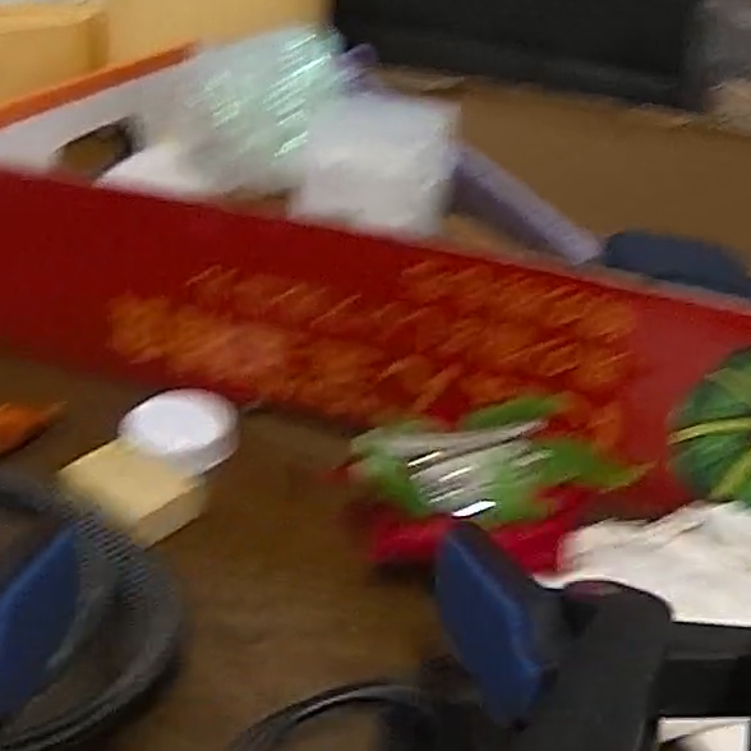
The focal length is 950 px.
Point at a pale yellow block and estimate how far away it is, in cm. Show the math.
Location: (139, 493)
Edges: (67, 465), (191, 520)
Size in pixels = √((191 − 67)² + (520 − 465)²) = 136 px
Real size ≈ 3.7 cm
Distance = focal length × real size ÷ size in pixels = 950 × 3.7 ÷ 136 = 25.8 cm
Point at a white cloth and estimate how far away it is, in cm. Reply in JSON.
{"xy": [714, 563], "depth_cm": 21.2}
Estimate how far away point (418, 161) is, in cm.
29.0
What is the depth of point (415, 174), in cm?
28.7
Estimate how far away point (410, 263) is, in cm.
24.9
